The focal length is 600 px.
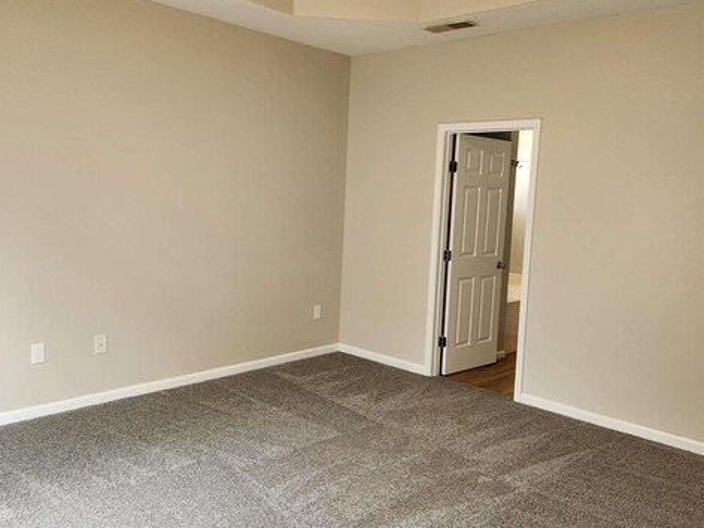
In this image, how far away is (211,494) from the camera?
2901 mm

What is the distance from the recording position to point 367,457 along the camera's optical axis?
11.2 ft

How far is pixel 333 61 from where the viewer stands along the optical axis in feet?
17.4

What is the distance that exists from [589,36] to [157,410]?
3.78 m

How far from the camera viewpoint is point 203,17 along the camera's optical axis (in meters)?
4.30

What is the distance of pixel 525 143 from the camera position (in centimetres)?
836

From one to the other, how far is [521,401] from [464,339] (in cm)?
89

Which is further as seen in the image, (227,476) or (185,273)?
(185,273)

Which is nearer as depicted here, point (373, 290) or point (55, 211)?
point (55, 211)

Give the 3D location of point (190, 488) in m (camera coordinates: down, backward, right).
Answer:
(1.10, -2.94, -0.79)

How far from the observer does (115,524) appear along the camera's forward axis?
2.59 meters

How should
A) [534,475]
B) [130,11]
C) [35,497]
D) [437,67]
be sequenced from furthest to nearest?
[437,67] > [130,11] > [534,475] > [35,497]

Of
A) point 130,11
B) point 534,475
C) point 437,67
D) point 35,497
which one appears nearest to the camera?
point 35,497

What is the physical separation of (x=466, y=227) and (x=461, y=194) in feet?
0.95

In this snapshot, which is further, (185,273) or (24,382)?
(185,273)

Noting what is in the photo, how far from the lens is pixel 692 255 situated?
12.1ft

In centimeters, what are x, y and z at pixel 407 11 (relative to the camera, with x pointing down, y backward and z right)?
(-175, -421, 39)

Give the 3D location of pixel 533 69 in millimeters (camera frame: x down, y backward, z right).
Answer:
(-1378, -4319, 1282)

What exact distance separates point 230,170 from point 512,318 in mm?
3881

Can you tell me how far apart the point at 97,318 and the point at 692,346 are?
3761 millimetres

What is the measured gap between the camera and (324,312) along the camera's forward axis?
5530 millimetres

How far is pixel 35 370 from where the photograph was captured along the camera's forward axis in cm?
369

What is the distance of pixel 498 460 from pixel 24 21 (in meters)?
3.71
